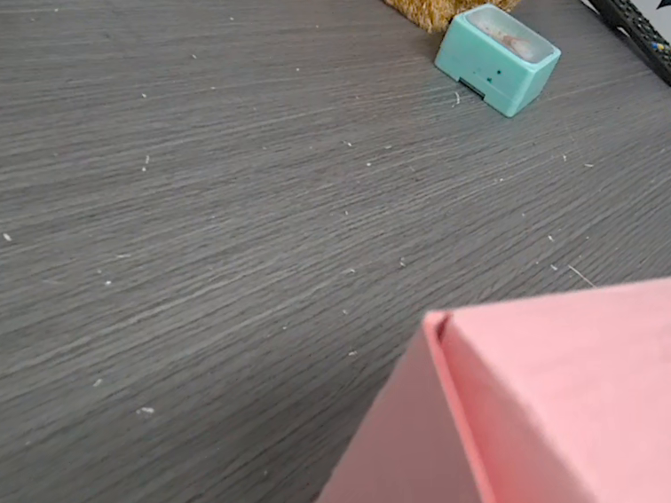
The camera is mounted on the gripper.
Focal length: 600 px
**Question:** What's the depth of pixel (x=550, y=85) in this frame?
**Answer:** 42.9 centimeters

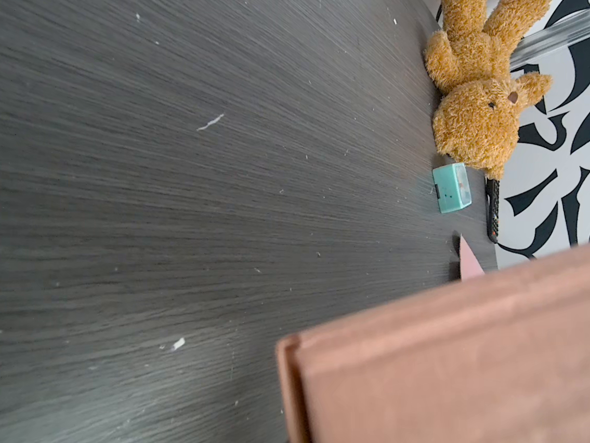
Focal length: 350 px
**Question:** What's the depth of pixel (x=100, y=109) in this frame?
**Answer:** 17.0 centimeters

